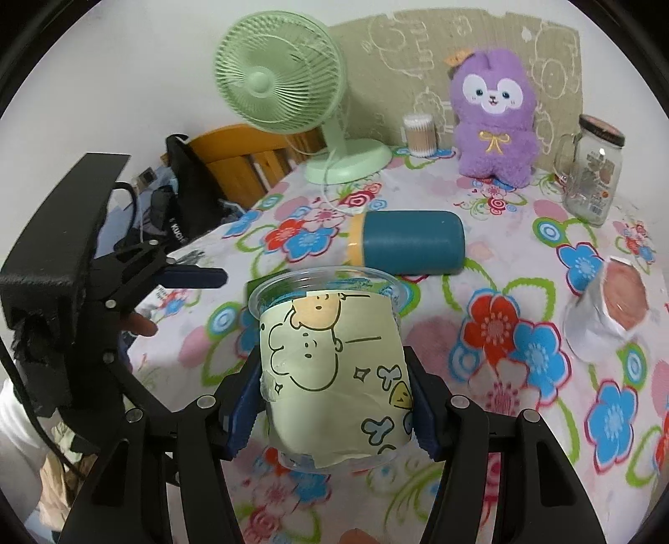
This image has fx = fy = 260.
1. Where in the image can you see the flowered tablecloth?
[514, 347]
